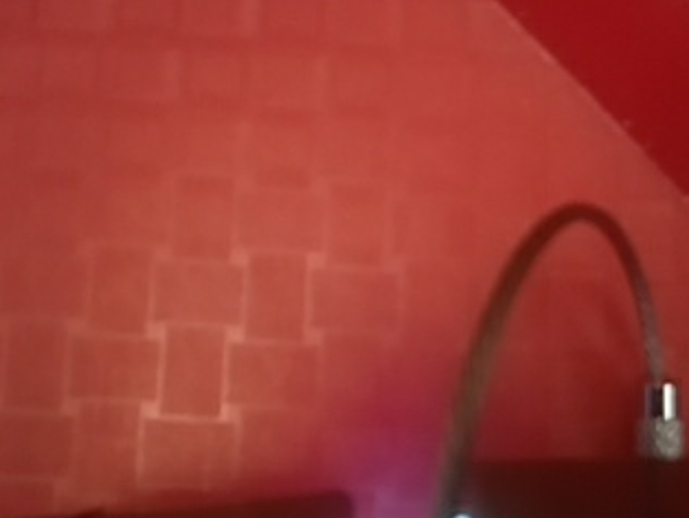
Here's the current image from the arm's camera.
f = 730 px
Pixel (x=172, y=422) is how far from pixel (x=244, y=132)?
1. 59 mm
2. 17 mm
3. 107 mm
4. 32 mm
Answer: 4. 32 mm
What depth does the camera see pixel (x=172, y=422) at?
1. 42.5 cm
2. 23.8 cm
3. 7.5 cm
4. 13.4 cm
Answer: 3. 7.5 cm
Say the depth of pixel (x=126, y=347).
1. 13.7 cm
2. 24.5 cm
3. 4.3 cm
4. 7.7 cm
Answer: 4. 7.7 cm
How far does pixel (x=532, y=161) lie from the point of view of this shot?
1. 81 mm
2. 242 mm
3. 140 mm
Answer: 1. 81 mm
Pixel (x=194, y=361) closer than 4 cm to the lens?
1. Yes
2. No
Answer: 2. No
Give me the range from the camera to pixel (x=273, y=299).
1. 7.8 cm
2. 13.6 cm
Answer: 1. 7.8 cm
